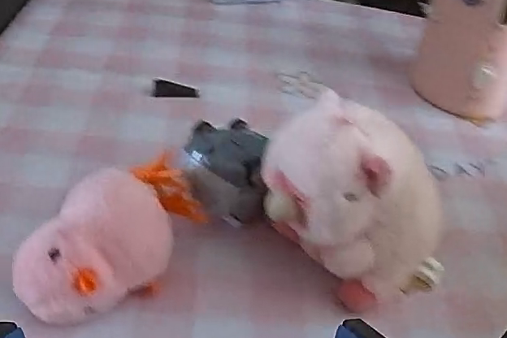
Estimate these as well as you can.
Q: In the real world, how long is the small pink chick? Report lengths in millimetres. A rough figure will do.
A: 77
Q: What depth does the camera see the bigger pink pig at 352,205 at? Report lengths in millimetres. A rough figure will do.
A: 242
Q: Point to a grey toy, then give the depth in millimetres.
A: 222,169, 296 mm
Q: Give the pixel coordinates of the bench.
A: not in this picture
